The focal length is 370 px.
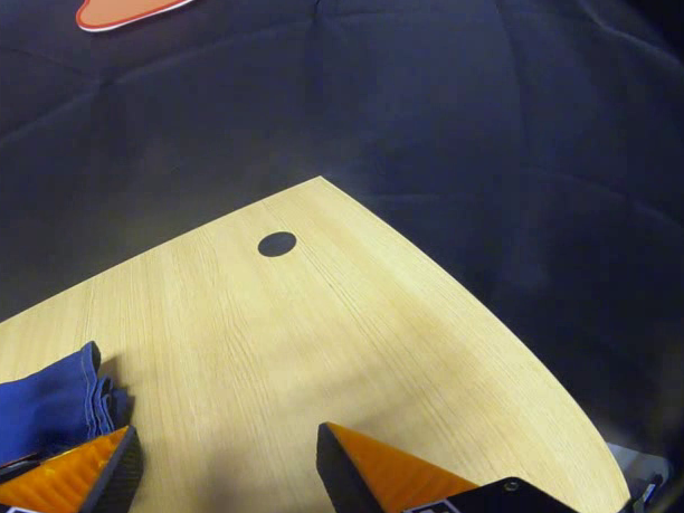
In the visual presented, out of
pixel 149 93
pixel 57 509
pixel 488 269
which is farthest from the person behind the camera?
pixel 488 269

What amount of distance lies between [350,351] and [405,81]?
46.7 centimetres

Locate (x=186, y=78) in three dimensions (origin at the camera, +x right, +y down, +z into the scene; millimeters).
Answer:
(-173, -261, 370)

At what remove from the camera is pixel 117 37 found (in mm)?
284

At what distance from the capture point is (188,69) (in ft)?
1.19

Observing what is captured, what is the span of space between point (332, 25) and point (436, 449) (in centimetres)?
56.9

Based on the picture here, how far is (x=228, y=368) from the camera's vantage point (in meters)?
0.34

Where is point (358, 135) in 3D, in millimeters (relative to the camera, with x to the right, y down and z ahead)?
(39, -223, 566)

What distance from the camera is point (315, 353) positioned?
1.132ft

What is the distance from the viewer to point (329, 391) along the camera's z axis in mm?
309

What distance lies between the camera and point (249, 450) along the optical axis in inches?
10.38

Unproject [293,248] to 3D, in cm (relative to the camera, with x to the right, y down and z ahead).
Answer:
(-6.4, -1.2, 47.6)

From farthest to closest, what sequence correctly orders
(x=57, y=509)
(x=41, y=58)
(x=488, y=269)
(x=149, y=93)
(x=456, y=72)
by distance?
(x=488, y=269), (x=456, y=72), (x=149, y=93), (x=41, y=58), (x=57, y=509)

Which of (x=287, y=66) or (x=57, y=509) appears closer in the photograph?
(x=57, y=509)

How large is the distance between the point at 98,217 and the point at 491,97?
659 millimetres

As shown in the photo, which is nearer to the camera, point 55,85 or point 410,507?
point 410,507

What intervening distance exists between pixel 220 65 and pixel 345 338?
401 millimetres

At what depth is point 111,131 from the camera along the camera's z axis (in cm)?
35.6

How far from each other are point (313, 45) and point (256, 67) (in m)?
0.09

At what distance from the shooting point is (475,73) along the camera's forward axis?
49.0cm

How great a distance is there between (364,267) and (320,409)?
0.664ft

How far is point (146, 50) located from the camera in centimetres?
31.6

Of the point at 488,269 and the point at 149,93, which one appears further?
the point at 488,269
